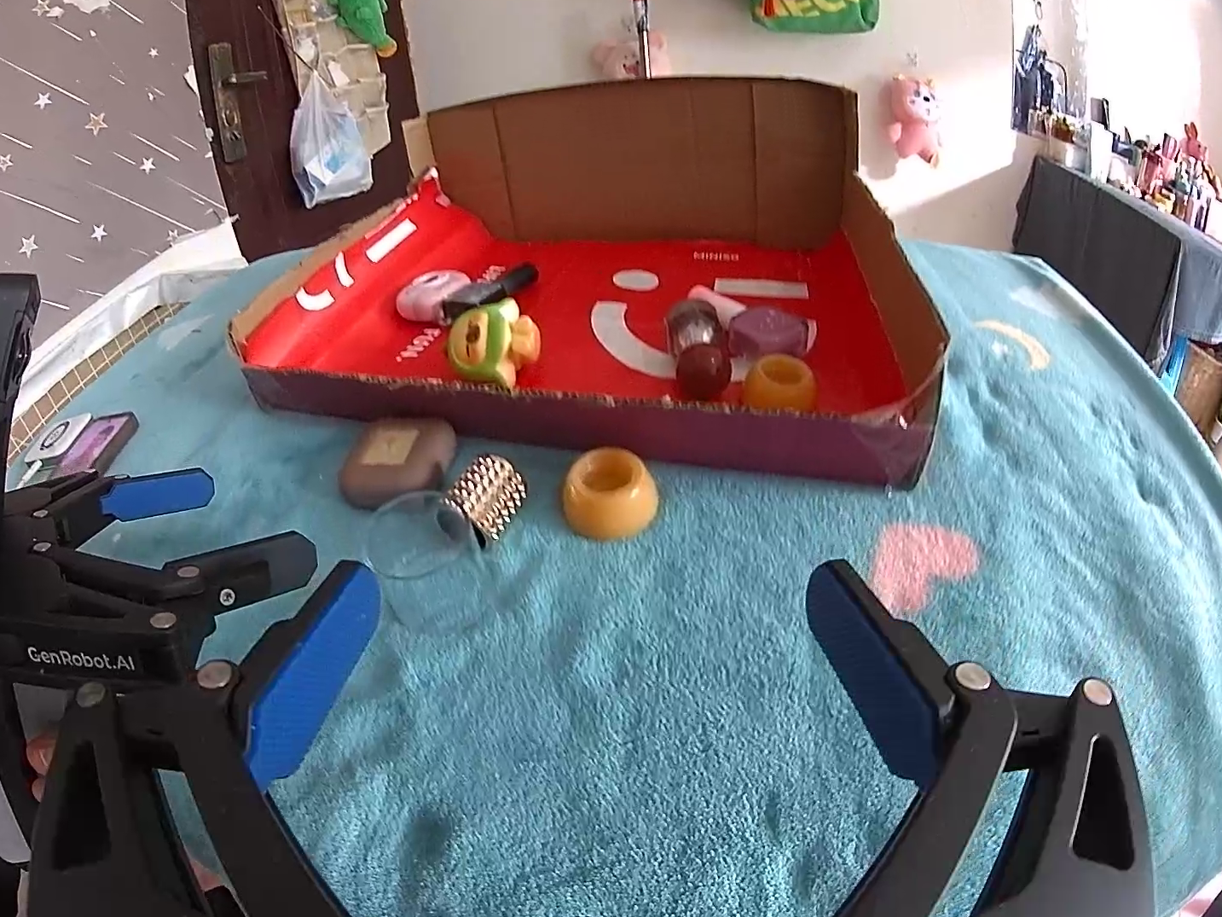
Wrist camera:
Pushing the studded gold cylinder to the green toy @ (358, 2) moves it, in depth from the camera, farther
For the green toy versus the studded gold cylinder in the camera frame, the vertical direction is up.
